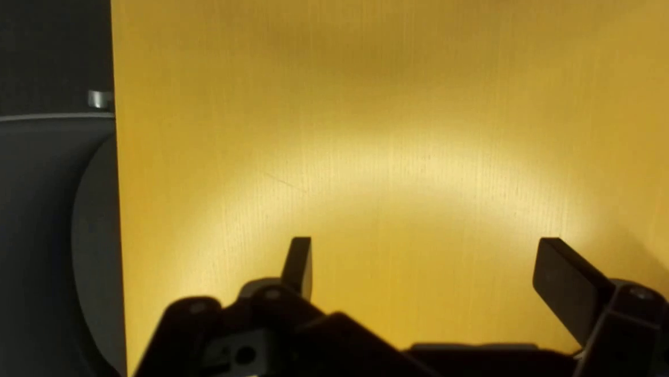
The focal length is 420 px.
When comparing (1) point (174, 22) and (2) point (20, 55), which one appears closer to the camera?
(1) point (174, 22)

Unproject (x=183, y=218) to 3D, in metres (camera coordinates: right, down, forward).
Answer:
(-0.197, 0.040, 0.552)

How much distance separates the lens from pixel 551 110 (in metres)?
0.472

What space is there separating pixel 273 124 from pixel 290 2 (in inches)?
5.44

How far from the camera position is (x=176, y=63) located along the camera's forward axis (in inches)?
20.04

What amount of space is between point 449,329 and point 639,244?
0.827 ft

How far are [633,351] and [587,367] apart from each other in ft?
0.051

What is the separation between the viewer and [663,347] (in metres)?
0.100

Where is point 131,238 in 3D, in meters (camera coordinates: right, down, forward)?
(-0.269, 0.066, 0.565)

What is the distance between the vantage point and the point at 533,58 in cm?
46.3

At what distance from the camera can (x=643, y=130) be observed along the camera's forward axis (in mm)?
467

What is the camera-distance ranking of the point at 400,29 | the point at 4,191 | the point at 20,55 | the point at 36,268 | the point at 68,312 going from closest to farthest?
the point at 400,29
the point at 4,191
the point at 36,268
the point at 68,312
the point at 20,55

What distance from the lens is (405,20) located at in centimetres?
46.7

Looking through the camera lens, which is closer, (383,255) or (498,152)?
(498,152)

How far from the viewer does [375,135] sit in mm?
500

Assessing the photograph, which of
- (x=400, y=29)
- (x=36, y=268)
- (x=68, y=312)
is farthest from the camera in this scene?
(x=68, y=312)

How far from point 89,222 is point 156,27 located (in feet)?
1.148

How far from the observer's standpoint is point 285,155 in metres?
0.516

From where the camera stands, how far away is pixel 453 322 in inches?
21.34

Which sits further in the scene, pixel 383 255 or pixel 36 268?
pixel 36 268

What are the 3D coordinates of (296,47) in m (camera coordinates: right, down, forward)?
(-0.044, -0.161, 0.484)

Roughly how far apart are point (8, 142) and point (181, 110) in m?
0.177

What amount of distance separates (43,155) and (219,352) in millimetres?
506
